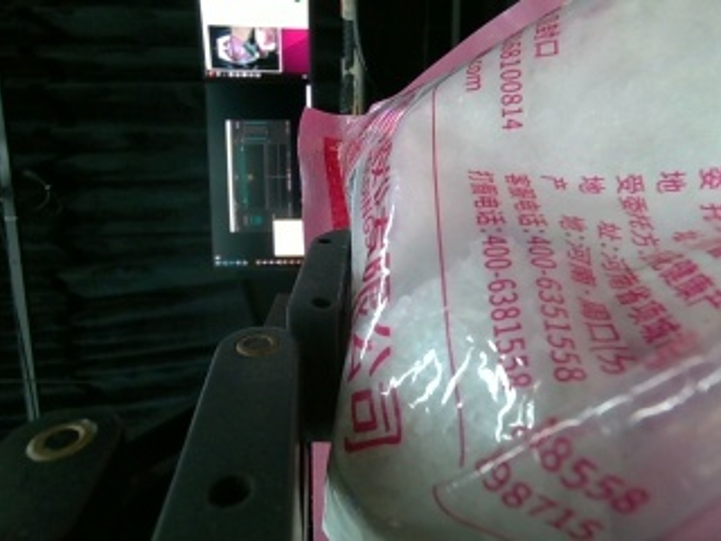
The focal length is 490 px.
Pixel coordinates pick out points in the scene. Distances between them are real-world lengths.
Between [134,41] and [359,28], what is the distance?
1.73 m

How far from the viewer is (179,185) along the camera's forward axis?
276.8 cm

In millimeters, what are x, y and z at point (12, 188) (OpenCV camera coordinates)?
(-1898, -450, 2764)

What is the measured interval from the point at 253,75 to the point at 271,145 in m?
0.32

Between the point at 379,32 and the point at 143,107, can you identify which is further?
the point at 143,107

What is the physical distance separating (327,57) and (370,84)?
2.510 feet

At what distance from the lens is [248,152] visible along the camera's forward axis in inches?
87.28

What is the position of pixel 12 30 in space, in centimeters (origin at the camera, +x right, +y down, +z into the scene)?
(-178.1, -123.2, 259.8)

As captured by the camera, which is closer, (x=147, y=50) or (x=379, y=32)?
(x=379, y=32)

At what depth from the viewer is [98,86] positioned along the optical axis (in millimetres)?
2664

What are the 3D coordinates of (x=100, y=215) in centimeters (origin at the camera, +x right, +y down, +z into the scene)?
(-145.0, -30.9, 280.8)

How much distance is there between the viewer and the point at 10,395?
301.6 centimetres

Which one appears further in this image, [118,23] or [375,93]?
[118,23]

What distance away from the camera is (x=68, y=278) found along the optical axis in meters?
2.88

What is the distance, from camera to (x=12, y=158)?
8.977 feet

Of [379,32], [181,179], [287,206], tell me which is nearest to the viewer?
[379,32]

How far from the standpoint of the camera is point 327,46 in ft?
7.13

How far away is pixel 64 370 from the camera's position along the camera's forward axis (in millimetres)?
2994

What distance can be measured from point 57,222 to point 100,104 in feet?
2.28

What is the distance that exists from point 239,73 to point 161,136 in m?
0.75

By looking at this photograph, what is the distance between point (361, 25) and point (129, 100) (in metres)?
1.75

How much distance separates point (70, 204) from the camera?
279.0 centimetres

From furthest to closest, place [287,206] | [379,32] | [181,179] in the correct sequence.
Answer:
1. [181,179]
2. [287,206]
3. [379,32]
